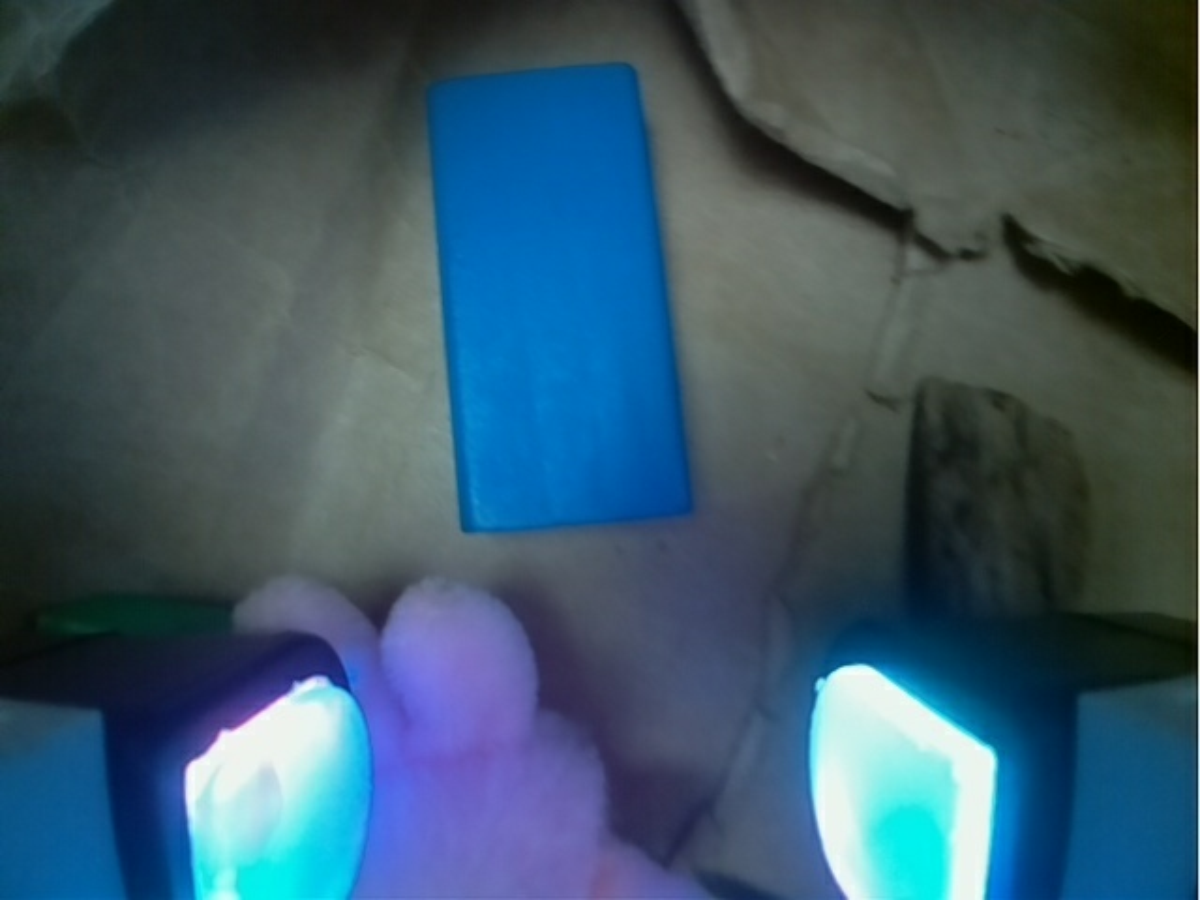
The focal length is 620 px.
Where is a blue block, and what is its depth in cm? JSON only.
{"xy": [555, 295], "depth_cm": 7.9}
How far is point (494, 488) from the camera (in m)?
0.08
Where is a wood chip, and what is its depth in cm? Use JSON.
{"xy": [994, 497], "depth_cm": 7.7}
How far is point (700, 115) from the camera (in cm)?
9.5
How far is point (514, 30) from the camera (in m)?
0.10
